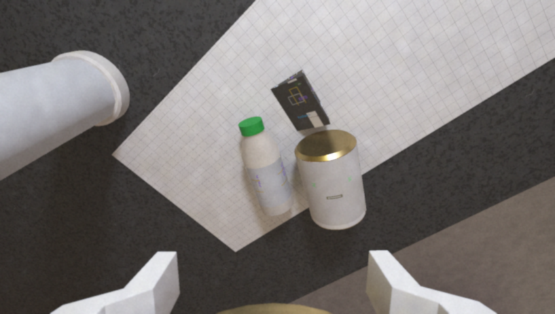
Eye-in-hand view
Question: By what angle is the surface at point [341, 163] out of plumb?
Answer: 67 deg.

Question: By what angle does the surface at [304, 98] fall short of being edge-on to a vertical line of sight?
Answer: 54 deg.

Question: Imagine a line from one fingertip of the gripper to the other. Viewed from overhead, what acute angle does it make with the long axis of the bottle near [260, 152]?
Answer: 75 deg.

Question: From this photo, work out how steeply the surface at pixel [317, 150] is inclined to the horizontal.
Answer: 90 deg.

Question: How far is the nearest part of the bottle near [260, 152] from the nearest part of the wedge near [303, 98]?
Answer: 0.030m.

